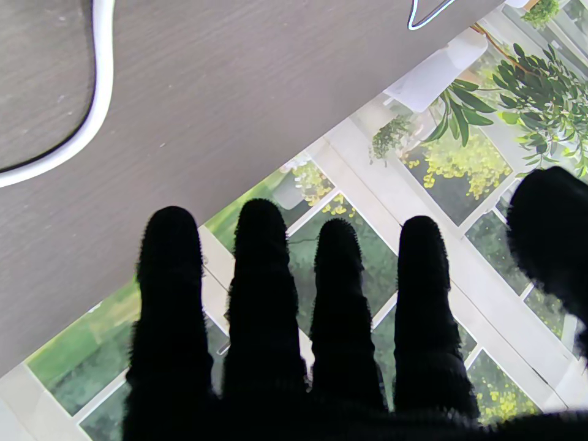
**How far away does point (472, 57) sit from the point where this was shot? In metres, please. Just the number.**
0.667

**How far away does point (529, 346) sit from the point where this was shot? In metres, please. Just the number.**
0.585

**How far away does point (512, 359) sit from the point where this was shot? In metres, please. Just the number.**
0.575

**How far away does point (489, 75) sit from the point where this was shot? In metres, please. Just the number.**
0.686

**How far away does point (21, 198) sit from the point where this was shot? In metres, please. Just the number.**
0.197

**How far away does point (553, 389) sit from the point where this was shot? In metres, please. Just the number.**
0.573

